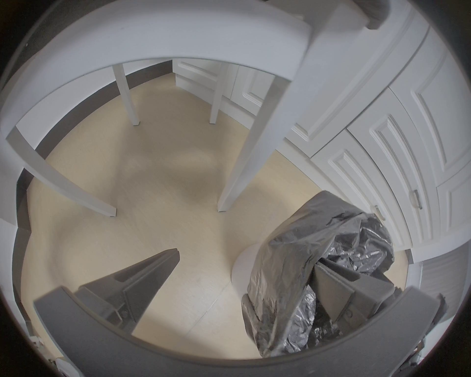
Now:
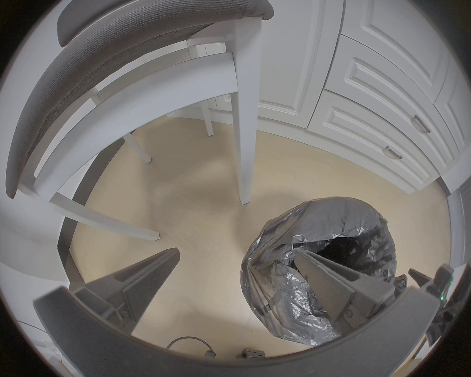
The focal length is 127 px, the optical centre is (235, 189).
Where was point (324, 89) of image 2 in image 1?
[346, 129]
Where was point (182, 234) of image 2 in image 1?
[141, 220]
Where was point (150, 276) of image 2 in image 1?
on the gripper
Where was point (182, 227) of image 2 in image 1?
[144, 213]
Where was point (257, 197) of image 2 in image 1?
[236, 208]
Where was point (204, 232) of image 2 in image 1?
[166, 226]
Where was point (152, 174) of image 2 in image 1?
[133, 140]
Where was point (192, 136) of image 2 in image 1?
[192, 116]
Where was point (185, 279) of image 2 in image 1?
hidden
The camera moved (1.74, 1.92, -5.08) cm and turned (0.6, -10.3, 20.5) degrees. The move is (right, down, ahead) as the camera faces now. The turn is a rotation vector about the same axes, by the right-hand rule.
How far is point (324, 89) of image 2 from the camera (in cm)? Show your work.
In image 1: (346, 129)
Lens distortion: too large to triangulate
Depth by eye ≈ 28.2 cm
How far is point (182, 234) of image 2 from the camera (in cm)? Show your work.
In image 1: (141, 220)
Lens distortion: too large to triangulate
Depth by eye ≈ 39.2 cm
